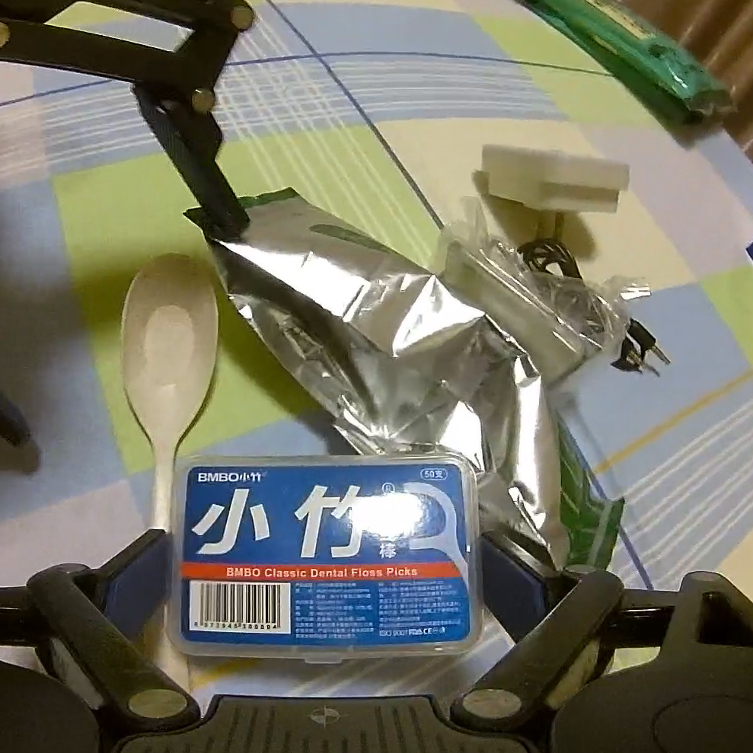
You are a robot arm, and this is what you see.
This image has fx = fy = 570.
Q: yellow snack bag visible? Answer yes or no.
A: no
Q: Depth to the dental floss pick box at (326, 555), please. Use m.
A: 0.122
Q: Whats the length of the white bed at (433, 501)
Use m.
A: no white bed visible
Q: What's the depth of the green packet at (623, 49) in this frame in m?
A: 0.375
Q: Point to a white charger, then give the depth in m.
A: (554, 178), 0.227m
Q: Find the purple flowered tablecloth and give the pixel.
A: not in view
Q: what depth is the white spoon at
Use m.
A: 0.195
